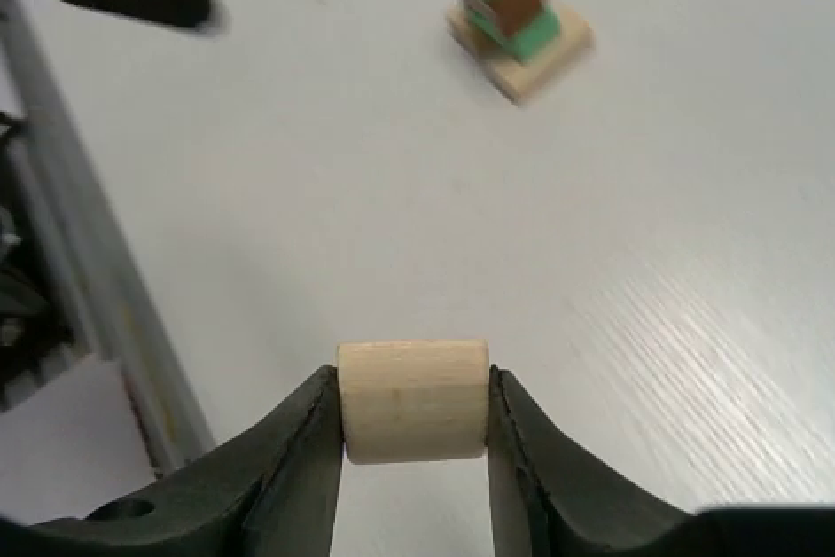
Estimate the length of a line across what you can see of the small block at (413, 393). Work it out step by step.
True size ~ 2.5 cm
Endpoints: (411, 341), (417, 460)
Size in pixels = sqrt((417 - 411)**2 + (460 - 341)**2) = 119 px
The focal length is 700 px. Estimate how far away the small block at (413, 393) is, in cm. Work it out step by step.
Depth = focal length * true size / size in pixels = 700 * 2.5 / 119 = 14.7 cm
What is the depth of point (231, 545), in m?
0.067
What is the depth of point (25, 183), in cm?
52.3
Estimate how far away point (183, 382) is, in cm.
42.3
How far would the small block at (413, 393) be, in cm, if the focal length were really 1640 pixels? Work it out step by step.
Depth = focal length * true size / size in pixels = 1640 * 2.5 / 119 = 34.5 cm
